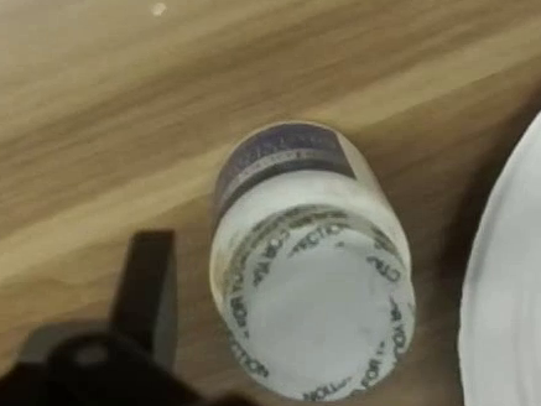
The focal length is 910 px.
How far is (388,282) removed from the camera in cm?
18.6

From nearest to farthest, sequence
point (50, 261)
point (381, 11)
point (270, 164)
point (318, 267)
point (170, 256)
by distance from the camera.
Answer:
1. point (170, 256)
2. point (318, 267)
3. point (270, 164)
4. point (381, 11)
5. point (50, 261)

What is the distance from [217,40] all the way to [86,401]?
161mm

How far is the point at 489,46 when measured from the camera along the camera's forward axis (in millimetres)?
256

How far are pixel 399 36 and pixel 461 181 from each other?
4.7cm

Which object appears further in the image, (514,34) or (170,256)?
(514,34)

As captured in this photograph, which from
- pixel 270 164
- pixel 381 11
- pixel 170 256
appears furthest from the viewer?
pixel 381 11

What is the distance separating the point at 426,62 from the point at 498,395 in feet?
0.32

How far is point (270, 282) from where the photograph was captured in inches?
7.29

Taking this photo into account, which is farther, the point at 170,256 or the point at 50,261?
the point at 50,261

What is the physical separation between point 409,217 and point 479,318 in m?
0.04

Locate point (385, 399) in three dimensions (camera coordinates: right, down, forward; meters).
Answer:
(0.036, 0.061, 0.289)

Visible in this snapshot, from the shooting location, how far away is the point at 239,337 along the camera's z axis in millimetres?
189

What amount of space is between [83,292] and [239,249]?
0.10 metres

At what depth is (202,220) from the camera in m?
0.27

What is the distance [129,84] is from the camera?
0.26 metres

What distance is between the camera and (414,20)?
25.3cm

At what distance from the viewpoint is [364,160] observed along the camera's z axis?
0.802 feet

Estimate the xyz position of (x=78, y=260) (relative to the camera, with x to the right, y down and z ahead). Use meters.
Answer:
(-0.057, 0.017, 0.272)

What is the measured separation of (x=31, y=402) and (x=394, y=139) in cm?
16.9

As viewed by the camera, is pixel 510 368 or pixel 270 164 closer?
pixel 270 164

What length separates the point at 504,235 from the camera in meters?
0.25

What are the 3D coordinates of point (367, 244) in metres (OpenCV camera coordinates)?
(0.019, 0.008, 0.184)
